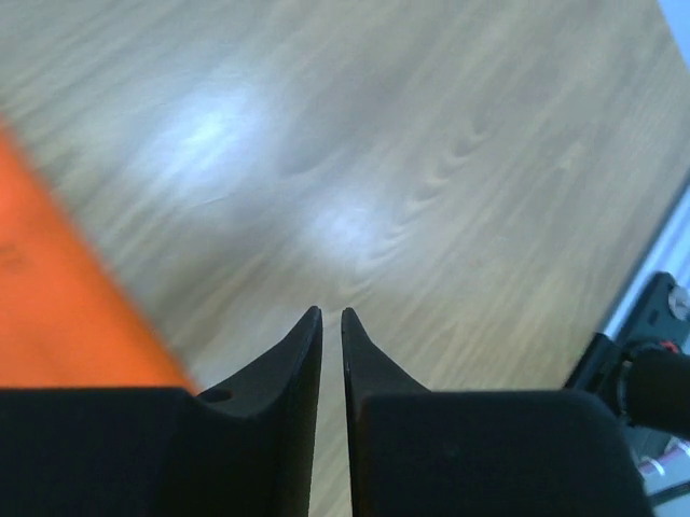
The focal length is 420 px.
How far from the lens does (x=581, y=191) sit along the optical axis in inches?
12.54

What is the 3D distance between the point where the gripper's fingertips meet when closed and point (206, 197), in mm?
93

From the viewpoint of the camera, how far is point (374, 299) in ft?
0.791

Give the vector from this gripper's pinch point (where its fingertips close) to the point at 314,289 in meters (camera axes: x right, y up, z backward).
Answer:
(-0.011, 0.005, -0.075)

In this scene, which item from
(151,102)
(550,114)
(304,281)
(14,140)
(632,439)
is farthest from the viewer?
(632,439)

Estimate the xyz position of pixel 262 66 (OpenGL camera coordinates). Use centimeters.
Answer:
(-4.3, 9.9, -20.9)

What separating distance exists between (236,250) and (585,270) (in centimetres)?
26.6

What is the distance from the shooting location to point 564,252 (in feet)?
1.023

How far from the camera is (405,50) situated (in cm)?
24.7

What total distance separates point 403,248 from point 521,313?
0.108 metres

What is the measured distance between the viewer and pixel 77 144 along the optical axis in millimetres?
176

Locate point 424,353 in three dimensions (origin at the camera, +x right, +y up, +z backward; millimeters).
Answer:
(47, -55, -257)

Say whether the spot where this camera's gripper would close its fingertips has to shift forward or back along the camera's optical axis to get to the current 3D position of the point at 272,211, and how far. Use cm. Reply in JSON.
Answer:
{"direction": "forward", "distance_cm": 6.4}

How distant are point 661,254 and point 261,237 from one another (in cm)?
35.1

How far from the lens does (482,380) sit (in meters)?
0.279

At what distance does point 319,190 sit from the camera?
0.737 feet

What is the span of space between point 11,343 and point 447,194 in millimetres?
231

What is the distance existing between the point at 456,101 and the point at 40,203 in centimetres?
22.8

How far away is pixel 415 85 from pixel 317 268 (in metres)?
0.125

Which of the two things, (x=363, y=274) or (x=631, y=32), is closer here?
(x=363, y=274)

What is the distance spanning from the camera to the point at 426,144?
0.254m

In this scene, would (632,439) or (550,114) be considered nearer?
(550,114)

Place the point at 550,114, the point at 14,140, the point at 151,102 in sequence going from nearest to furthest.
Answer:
the point at 14,140
the point at 151,102
the point at 550,114

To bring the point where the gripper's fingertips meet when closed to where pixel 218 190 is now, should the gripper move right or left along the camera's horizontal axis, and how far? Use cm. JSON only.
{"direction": "left", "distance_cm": 5.6}

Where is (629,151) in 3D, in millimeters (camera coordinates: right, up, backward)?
(232, 93, -344)

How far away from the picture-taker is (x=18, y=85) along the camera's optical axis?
0.548 feet

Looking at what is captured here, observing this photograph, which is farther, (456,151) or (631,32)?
(631,32)
